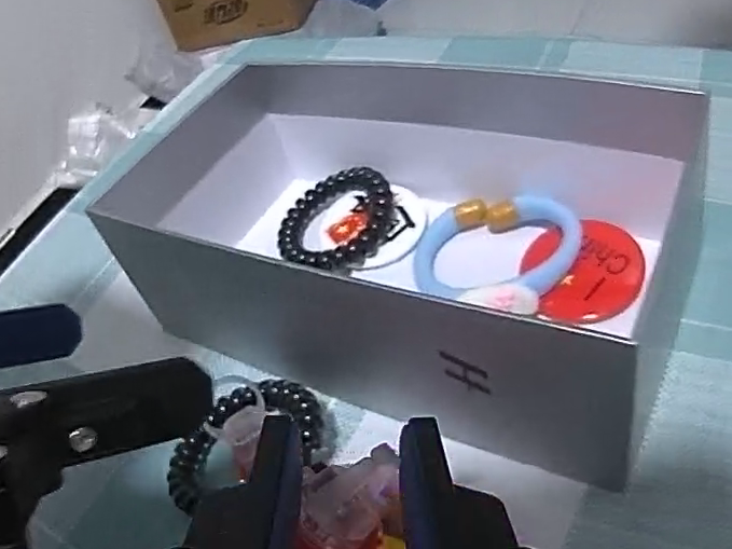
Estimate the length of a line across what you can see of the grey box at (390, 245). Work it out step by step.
Physical span ≈ 11.3 cm
Endpoints: (342, 397), (447, 67)
Span in pixels = √((447 - 342)² + (397 - 67)²) = 346 px
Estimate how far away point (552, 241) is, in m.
0.218
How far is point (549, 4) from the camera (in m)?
1.243
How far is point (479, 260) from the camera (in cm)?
23.0
